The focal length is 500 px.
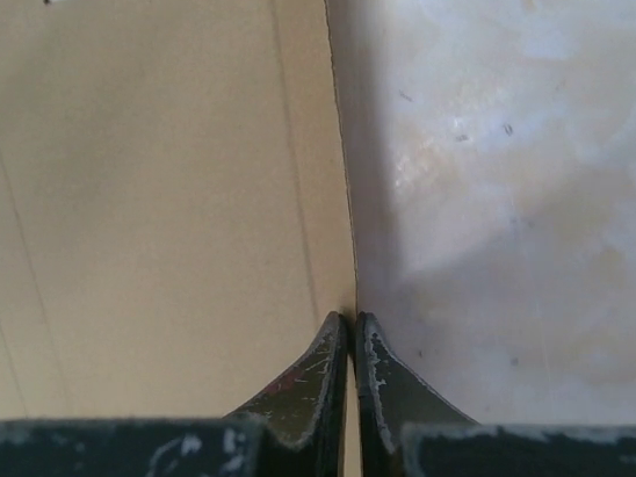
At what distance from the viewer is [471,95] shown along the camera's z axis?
5.10 inches

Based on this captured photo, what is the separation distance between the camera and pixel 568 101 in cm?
12.0

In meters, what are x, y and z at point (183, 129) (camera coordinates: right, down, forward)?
(-0.044, -0.037, 0.175)

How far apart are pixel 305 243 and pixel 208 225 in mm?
38

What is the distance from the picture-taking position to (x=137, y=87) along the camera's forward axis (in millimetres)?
179

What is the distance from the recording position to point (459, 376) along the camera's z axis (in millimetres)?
149

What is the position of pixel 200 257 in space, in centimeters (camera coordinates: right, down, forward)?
(-4.2, 0.7, 18.5)

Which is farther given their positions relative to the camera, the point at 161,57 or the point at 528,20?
the point at 161,57

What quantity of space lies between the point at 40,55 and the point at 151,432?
7.85 inches

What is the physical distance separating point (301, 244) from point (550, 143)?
82mm

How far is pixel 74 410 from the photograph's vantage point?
23.0cm

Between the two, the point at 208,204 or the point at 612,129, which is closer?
the point at 612,129

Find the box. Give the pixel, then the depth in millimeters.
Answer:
(109, 207), 197 millimeters

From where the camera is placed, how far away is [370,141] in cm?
14.5

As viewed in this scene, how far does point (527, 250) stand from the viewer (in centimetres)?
13.2

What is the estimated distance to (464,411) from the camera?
0.492 ft

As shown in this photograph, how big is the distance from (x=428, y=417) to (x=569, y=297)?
7.6 cm

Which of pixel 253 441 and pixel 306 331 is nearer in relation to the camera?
pixel 253 441
